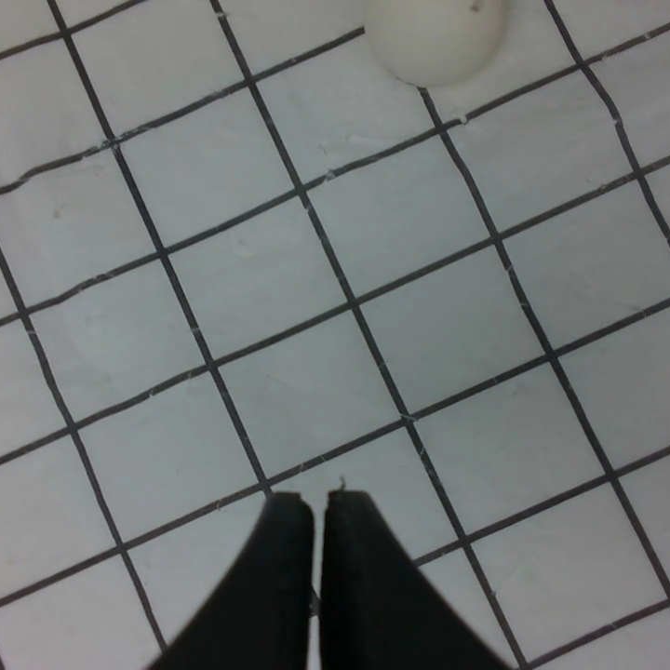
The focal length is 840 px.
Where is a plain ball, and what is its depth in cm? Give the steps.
Pixel: (432, 35)
Opposite edges: (370, 43), (499, 43)
Apparent size = 499 - 370 = 129 px
True size: about 4.1 cm
Depth = focal length * true size / apparent size = 840 * 4.1 / 129 = 26.7 cm
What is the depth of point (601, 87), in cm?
26.8
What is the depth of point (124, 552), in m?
0.26
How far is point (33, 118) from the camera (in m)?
0.28
